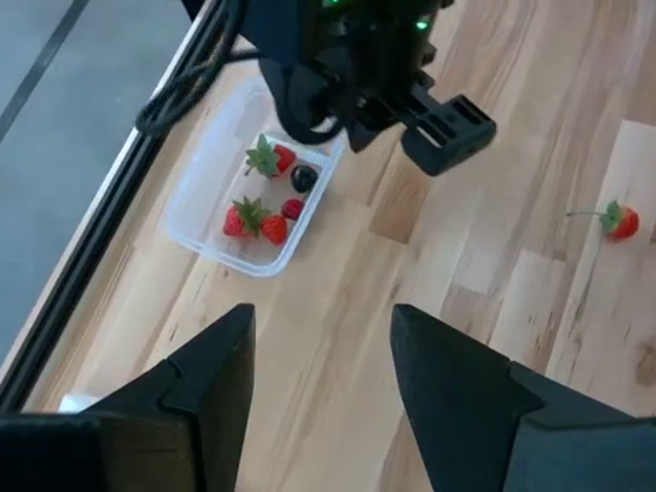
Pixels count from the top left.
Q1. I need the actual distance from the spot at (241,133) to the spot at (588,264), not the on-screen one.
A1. 33.9 centimetres.

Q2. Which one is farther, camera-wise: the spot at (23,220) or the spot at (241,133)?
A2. The spot at (23,220).

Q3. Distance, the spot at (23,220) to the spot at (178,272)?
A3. 142.8 centimetres.

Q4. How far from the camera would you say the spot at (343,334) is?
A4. 37.7 centimetres.

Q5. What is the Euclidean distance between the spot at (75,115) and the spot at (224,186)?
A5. 151.7 centimetres.

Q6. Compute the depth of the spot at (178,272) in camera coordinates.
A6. 41.1 centimetres.

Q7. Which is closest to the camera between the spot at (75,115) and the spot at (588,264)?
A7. The spot at (588,264).

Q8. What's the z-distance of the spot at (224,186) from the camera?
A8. 43.6 centimetres.

